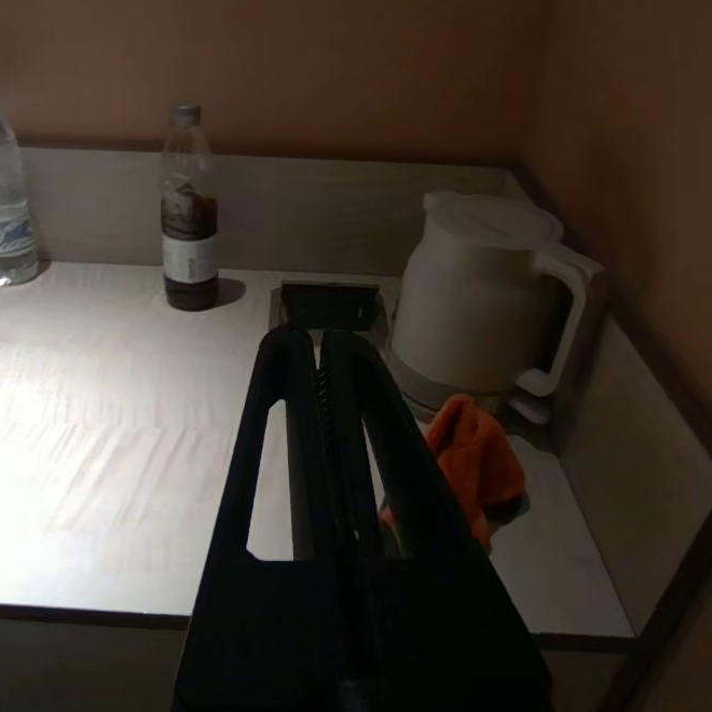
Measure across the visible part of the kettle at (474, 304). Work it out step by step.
Actual span ≈ 17.1 cm
Endpoints: (401, 290), (592, 329)
Span in pixels = √((592 - 401)² + (329 - 290)²) = 195 px
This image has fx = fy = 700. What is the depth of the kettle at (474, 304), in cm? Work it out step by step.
Distance from the camera = focal length · actual span / span in pixels = 700 · 17.1 / 195 = 61.4 cm
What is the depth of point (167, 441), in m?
0.64
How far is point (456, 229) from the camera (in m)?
0.59
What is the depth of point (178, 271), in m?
0.80
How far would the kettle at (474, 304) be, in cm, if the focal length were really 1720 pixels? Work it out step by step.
Distance from the camera = focal length · actual span / span in pixels = 1720 · 17.1 / 195 = 150.8 cm
